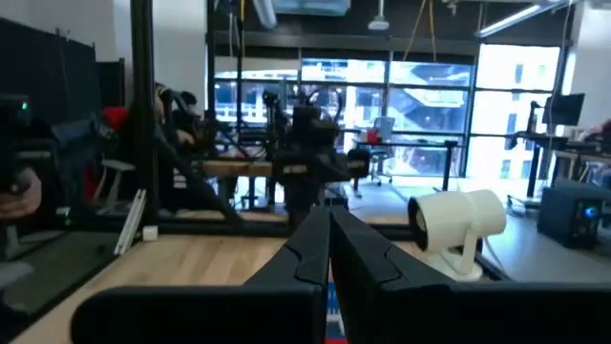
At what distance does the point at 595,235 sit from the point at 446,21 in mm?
3031

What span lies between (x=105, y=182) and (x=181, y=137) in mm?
666

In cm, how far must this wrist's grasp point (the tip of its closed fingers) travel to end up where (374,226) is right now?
71.5

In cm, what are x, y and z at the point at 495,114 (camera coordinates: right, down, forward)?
(264.1, -75.7, 425.5)

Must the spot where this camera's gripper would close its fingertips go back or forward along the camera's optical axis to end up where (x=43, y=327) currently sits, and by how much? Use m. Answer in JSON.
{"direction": "forward", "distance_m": 0.303}

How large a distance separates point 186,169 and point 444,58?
442.4cm

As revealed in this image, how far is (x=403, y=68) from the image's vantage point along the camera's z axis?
4296mm

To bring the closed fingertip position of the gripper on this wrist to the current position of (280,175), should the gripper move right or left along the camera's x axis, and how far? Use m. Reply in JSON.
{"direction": "left", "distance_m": 0.051}

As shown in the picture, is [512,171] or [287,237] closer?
[287,237]

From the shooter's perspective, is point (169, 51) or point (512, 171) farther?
point (512, 171)

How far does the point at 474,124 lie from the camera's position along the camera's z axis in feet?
14.136

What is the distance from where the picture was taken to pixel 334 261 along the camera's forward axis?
0.094m

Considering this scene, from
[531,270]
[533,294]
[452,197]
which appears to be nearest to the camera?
[533,294]

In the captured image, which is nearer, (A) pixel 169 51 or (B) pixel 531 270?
(B) pixel 531 270

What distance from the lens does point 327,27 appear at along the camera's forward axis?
4.266m

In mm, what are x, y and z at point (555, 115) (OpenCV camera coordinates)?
(2636, -564, 3220)

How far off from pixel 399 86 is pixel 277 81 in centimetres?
170.1

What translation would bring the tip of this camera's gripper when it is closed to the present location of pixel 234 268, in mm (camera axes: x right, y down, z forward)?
(-143, 171, 486)

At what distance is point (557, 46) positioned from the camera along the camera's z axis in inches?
159.96

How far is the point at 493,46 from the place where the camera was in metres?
4.147

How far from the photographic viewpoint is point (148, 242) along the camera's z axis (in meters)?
0.691

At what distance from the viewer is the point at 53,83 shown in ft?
8.908

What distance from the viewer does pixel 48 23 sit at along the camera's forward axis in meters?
2.842

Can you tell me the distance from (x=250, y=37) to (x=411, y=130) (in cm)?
259.8

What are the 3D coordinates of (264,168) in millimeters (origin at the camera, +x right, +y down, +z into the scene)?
(-216, -3, 1738)

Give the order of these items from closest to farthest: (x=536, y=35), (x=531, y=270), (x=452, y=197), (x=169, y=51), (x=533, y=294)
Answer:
1. (x=533, y=294)
2. (x=452, y=197)
3. (x=531, y=270)
4. (x=169, y=51)
5. (x=536, y=35)

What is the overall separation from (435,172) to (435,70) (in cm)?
141.5
